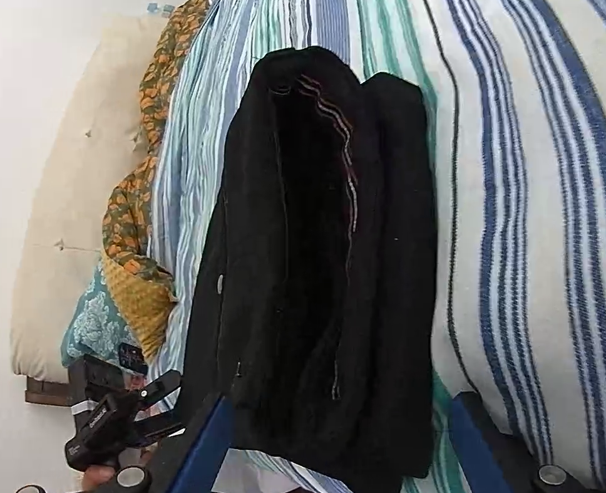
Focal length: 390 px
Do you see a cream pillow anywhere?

yes

